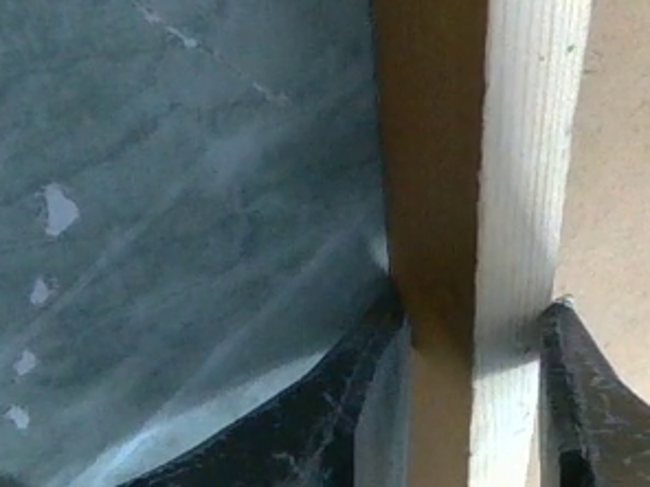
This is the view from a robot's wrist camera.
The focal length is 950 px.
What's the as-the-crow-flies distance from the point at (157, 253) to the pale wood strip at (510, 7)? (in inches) 2.0
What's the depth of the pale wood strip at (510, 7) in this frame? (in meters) 0.094
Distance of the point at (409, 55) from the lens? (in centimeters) 10.8
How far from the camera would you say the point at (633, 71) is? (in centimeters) 13.9
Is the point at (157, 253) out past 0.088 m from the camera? Yes
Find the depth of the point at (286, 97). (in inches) 4.4
